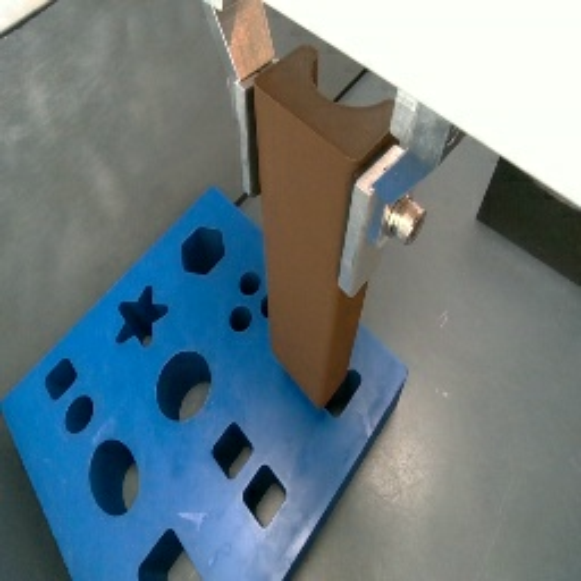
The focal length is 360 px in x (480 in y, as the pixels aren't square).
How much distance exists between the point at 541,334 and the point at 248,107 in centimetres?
30.9

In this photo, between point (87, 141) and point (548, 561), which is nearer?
point (548, 561)

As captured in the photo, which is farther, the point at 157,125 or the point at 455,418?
the point at 157,125

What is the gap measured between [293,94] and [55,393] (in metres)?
0.282

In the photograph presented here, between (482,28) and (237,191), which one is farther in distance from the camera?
(237,191)

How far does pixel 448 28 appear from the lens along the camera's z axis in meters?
0.067

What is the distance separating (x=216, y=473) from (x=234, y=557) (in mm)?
41

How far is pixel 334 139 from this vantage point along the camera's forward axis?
0.367 feet

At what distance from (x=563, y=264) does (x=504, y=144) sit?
337 millimetres

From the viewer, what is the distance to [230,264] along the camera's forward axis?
1.033ft

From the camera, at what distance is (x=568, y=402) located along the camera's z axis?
286 mm

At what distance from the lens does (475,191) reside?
0.383m

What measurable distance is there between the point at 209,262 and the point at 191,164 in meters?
0.081

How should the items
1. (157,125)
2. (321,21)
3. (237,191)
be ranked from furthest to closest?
1. (237,191)
2. (157,125)
3. (321,21)

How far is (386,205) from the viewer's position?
0.111 meters

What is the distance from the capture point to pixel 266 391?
0.865ft

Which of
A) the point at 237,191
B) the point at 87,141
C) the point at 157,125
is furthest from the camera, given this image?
the point at 237,191

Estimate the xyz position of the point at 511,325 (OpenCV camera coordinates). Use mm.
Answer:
(205, 22, 317)

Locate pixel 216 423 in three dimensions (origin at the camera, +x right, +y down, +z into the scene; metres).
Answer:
(-0.049, 0.071, 0.258)

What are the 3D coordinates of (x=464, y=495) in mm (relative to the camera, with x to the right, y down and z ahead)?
(137, 115, 267)

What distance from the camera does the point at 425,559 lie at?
253mm

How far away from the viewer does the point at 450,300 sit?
0.334 m

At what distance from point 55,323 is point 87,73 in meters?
0.177
